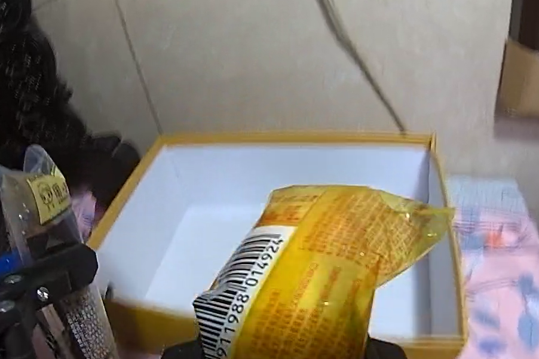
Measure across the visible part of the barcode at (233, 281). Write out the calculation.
Real span ≈ 3.6 cm
Edge pixels: (201, 346), (258, 232)
Span in the image = √((258 - 201)² + (346 - 232)²) = 127 px
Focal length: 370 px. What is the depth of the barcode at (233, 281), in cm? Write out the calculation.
Distance from the camera = focal length · real span / span in the image = 370 · 3.6 / 127 = 10.5 cm
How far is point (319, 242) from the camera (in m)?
0.098
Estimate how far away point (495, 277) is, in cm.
36.3
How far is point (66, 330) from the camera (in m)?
0.141
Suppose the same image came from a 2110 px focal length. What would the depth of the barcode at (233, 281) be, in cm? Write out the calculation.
Distance from the camera = focal length · real span / span in the image = 2110 · 3.6 / 127 = 59.8 cm
